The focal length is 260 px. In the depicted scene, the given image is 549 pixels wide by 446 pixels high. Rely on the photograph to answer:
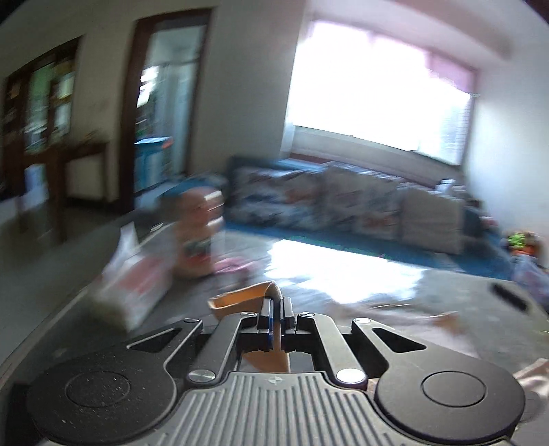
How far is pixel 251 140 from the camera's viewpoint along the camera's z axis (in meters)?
1.942

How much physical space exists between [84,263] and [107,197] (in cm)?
101.4

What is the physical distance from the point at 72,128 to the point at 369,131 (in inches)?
130.37

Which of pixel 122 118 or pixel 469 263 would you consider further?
pixel 122 118

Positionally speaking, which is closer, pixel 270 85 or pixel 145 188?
pixel 270 85

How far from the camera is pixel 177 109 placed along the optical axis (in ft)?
11.365

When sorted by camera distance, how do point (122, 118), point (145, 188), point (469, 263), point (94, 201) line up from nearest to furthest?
point (469, 263) < point (122, 118) < point (94, 201) < point (145, 188)

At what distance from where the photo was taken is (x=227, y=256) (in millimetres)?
545

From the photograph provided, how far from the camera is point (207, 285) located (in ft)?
1.440

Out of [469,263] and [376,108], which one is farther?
[376,108]

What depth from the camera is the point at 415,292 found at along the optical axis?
0.518 meters

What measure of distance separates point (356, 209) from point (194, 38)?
3510mm

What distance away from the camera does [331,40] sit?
2095 millimetres

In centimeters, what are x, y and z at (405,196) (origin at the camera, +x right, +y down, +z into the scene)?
(99.5, -34.6, 177.4)

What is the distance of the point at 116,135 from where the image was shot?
197.5 cm

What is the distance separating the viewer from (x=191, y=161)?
6.683 ft

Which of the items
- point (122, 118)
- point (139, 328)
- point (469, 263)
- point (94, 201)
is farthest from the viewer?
point (94, 201)

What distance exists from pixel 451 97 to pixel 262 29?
7.489 feet

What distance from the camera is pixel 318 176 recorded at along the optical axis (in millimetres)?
1807

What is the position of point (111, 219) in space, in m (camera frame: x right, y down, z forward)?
(-1.677, -0.223, 2.206)

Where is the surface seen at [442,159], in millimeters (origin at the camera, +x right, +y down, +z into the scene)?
(1970, -968, 2456)

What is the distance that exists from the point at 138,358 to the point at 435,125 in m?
3.270

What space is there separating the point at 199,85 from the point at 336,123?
4.848 feet
